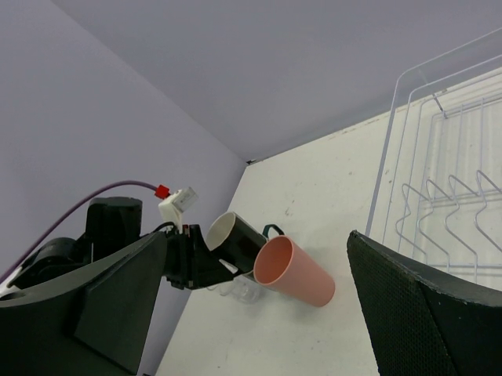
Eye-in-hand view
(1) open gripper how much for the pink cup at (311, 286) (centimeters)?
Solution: 7.0 centimeters
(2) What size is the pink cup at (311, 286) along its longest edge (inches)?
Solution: 5.6 inches
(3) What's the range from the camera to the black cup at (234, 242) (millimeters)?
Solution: 515 millimeters
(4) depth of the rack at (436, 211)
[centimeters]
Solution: 47.4 centimeters
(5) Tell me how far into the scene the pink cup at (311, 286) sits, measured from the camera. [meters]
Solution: 0.489 meters
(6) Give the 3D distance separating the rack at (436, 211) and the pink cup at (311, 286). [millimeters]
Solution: 227 millimeters
